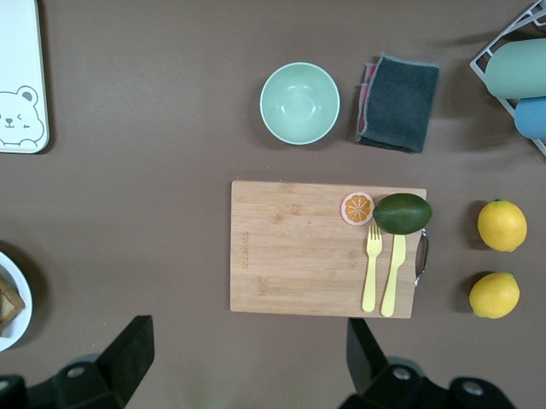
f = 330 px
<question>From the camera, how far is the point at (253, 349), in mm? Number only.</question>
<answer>627</answer>
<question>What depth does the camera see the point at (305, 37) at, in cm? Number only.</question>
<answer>52.9</answer>
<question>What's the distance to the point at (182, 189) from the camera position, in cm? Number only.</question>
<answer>57.7</answer>
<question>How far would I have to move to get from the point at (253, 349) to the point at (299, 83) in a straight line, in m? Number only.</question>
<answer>0.486</answer>
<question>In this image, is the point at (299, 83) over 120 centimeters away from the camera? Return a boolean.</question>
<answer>false</answer>
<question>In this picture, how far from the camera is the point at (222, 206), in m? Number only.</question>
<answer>0.580</answer>
